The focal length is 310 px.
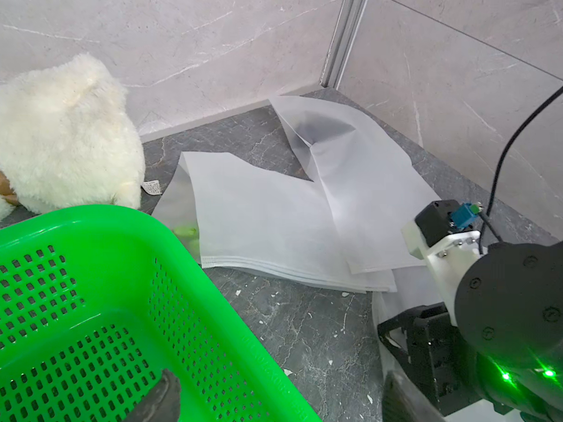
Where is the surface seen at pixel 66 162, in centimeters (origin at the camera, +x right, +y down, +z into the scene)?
(-20.3, -4.3, 29.6)

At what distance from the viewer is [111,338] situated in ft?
0.893

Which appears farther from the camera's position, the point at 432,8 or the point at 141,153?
the point at 432,8

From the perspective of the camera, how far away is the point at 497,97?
572 millimetres

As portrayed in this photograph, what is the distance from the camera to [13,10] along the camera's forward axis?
12.19 inches

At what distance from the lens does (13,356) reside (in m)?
0.243

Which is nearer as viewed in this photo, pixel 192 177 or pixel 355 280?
pixel 192 177

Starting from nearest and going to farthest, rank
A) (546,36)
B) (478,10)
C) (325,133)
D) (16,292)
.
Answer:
(16,292)
(325,133)
(546,36)
(478,10)

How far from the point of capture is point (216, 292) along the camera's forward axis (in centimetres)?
21.6

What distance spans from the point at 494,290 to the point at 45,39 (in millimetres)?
456

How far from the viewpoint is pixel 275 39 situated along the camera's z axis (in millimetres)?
580

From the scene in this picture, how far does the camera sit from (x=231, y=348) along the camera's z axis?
0.197m

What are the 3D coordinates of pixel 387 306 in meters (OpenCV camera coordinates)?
(0.123, 0.104, 0.362)

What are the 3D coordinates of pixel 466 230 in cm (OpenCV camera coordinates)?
(14.2, 1.4, 24.0)

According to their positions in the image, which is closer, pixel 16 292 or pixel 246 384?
pixel 246 384

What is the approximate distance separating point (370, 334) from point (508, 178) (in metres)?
0.473

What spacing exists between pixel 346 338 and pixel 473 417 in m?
0.136

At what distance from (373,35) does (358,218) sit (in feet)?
1.513

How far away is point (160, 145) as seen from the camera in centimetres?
45.8

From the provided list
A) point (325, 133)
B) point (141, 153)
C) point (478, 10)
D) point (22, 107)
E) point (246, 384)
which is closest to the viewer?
point (246, 384)

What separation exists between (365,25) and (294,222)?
0.527 meters

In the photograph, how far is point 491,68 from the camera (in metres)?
0.561

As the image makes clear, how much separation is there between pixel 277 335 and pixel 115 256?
165mm
